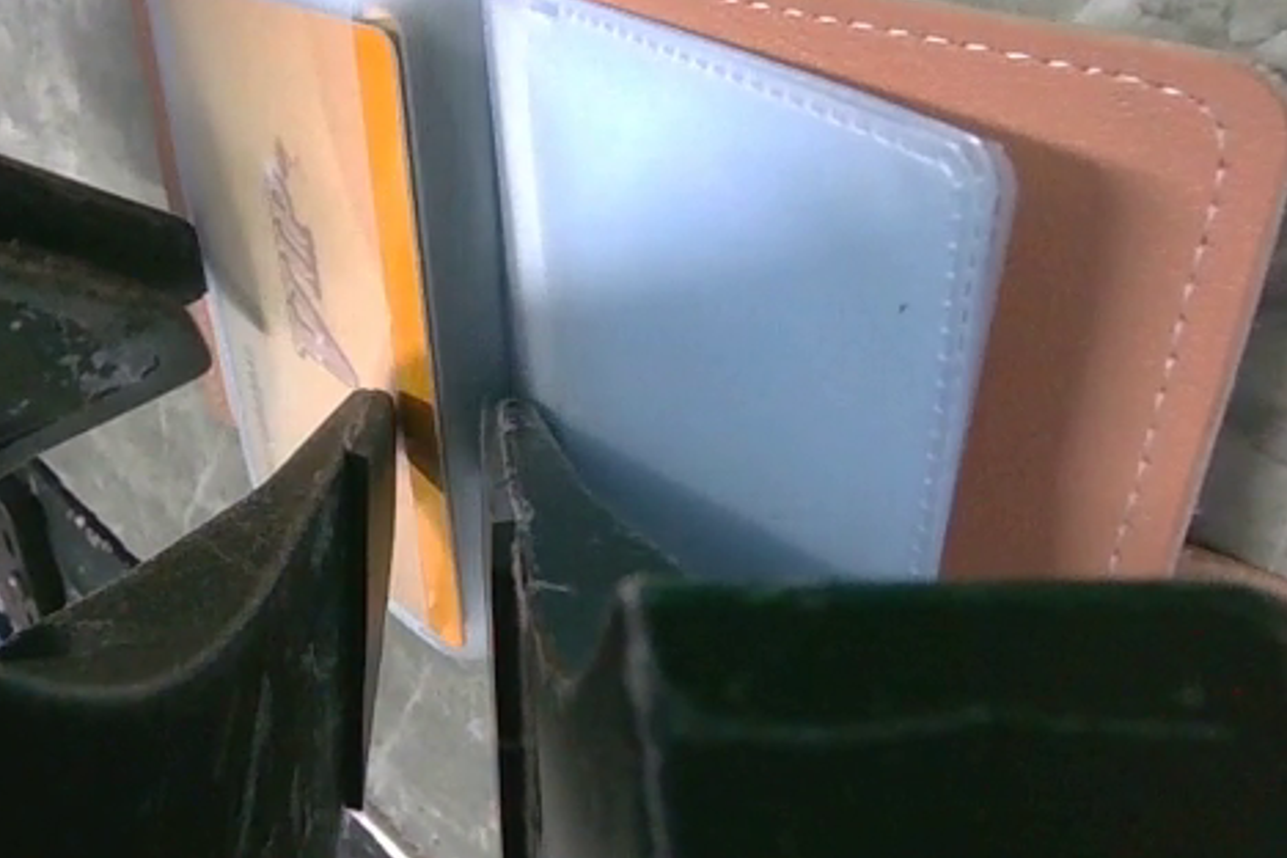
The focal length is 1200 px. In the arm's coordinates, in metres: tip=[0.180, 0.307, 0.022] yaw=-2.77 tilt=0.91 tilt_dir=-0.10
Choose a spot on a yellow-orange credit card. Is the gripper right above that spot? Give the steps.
Yellow-orange credit card: pixel (279, 72)
Where the gripper would land: (438, 421)
Error right in the image ~ -0.025 m
Error up in the image ~ 0.040 m
Image right, in the arm's axes = (cos(yaw), sin(yaw)) = (cos(-2.77), sin(-2.77)) = (-0.932, -0.363)
Image up, in the arm's axes = (-sin(yaw), cos(yaw)) = (0.363, -0.932)
Move = error right * image right + error up * image up = -0.025 * (-0.932, -0.363) + 0.040 * (0.363, -0.932) = (0.038, -0.028) m
New position = tip + move = (0.180, 0.307) + (0.038, -0.028) = (0.218, 0.279) m
Length of the move = sqrt(0.038**2 + (-0.028)**2) = 0.047 m
Lined up (within 0.02 m)? 0.047 >= 0.02, so no
